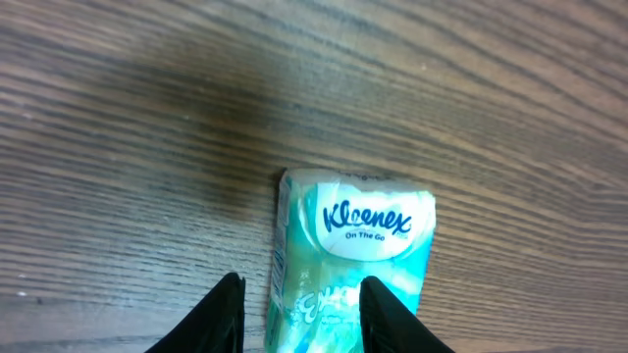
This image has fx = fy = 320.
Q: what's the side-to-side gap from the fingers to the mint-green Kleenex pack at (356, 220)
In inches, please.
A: 0.6 inches right.
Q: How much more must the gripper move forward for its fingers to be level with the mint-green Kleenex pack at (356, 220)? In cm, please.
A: 1.4 centimetres.
